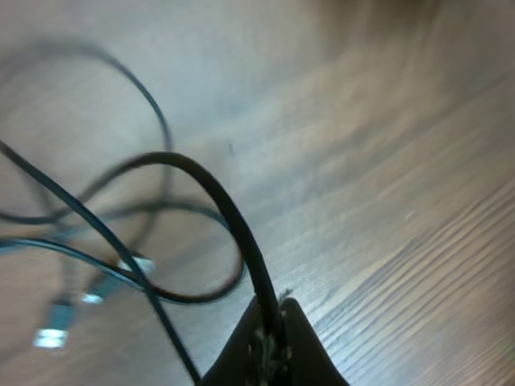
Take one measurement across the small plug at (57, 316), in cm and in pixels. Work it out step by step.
Physical span ≈ 3.6 cm
Edge pixels: (47, 348), (63, 299)
Span in the image = √((63 - 47)² + (348 - 299)²) = 52 px
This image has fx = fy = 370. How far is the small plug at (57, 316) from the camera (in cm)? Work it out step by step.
Distance from the camera = focal length × physical span / span in the image = 370 × 3.6 / 52 = 25.6 cm
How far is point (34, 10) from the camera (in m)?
0.238
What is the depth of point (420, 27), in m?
0.309
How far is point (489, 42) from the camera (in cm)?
32.8
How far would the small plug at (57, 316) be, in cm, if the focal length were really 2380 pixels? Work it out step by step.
Distance from the camera = focal length × physical span / span in the image = 2380 × 3.6 / 52 = 164.8 cm
